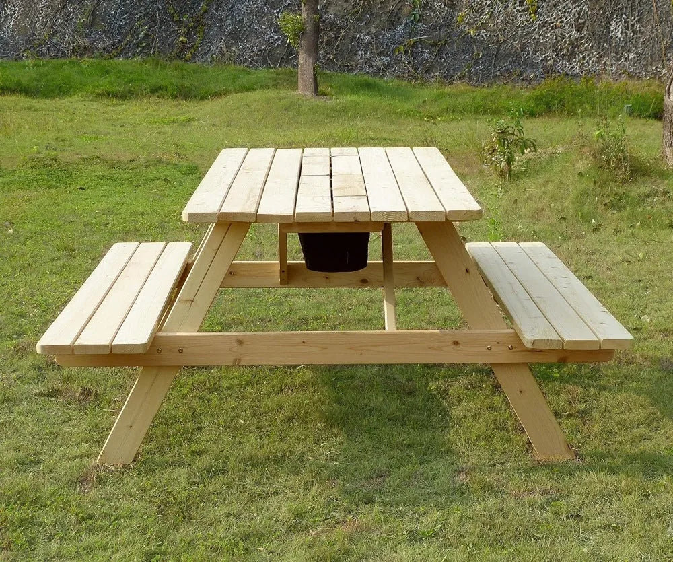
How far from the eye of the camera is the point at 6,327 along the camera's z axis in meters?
3.90

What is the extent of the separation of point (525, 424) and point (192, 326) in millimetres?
1262

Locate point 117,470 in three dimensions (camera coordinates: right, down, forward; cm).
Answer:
(-78, 67, 267)

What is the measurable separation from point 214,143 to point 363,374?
5.47 metres

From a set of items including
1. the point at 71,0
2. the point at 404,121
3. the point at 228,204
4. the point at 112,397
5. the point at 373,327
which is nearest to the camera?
the point at 228,204

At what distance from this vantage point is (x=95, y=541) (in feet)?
7.61

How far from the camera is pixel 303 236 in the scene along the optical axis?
3.24m

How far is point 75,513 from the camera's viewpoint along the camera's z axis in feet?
8.01

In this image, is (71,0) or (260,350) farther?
(71,0)

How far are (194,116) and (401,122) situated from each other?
9.01 ft

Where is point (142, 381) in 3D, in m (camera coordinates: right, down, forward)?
(-0.69, 0.36, 2.68)

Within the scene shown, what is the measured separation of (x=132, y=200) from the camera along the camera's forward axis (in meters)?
6.34

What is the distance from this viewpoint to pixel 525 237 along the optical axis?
5457 mm

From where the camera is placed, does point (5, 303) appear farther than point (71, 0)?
No

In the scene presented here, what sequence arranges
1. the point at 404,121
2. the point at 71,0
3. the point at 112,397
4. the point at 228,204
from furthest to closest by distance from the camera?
the point at 71,0
the point at 404,121
the point at 112,397
the point at 228,204

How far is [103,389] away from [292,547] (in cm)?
138

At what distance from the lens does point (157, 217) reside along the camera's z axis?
588cm

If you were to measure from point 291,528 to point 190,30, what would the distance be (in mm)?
13396

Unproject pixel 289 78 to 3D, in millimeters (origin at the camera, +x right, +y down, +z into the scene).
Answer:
(-790, -3372, 12578)

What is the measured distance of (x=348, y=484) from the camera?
2.63 metres

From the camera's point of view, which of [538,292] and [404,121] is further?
[404,121]

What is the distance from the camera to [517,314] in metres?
2.74

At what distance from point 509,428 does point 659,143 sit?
6.02 metres
